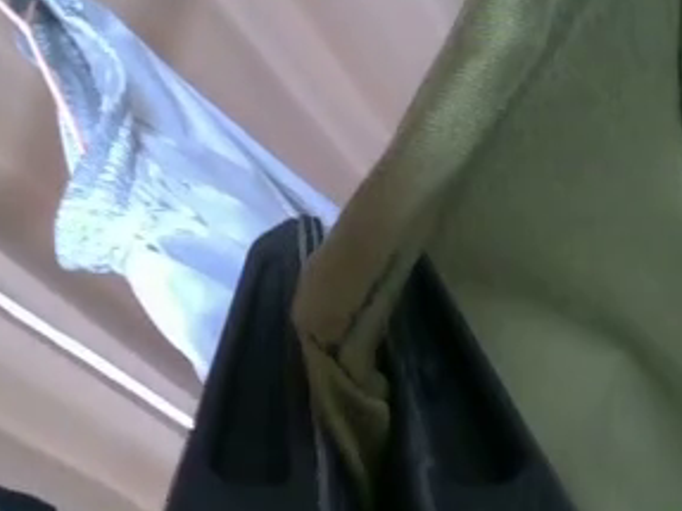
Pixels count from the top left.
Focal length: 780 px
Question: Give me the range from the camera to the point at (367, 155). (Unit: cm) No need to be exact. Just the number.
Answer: 103

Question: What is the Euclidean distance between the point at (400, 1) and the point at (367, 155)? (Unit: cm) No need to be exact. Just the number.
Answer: 20

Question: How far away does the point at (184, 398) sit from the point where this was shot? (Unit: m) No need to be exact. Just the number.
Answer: 0.92

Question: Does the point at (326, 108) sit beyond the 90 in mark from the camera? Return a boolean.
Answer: false

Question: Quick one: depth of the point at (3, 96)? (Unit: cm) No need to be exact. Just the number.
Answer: 69

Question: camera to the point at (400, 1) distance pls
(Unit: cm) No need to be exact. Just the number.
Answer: 99

